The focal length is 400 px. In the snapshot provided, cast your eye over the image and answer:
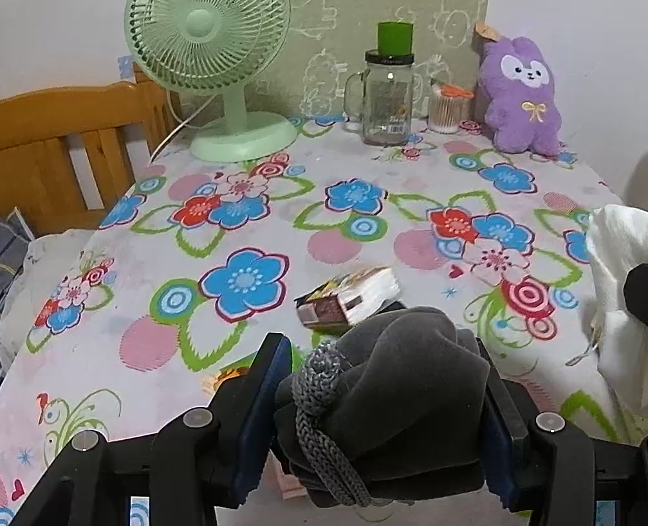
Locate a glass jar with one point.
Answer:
[386, 101]

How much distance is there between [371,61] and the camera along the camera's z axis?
19.73 inches

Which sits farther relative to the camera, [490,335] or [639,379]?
[490,335]

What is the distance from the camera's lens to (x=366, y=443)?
3.25 inches

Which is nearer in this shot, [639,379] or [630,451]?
[630,451]

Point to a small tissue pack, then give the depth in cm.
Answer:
[351, 297], 25.3 cm

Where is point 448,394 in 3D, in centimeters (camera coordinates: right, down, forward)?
(2.7, 2.9, 8.1)

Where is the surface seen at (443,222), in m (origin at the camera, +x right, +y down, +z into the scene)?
(0.128, -0.043, 0.412)

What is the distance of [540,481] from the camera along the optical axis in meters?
0.060

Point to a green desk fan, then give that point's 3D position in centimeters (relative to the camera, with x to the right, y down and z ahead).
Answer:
(212, 30), at (-13.8, -26.7, 39.3)

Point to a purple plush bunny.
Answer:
(521, 94)

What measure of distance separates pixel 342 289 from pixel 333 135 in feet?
1.372

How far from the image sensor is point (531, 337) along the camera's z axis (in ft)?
0.937

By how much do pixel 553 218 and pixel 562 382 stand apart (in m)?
0.239

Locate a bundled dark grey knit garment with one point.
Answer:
(399,390)

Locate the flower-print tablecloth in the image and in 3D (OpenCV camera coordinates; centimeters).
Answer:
(264, 242), at (-6.1, -2.0, 39.9)

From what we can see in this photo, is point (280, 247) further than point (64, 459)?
Yes

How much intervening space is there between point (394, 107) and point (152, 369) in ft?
1.508

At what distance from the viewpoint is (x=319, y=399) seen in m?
0.085

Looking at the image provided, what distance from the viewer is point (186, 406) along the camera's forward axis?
0.258m

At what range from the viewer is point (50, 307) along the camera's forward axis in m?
0.330

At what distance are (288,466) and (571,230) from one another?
43.0 cm

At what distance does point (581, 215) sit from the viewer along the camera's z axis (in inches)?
16.38
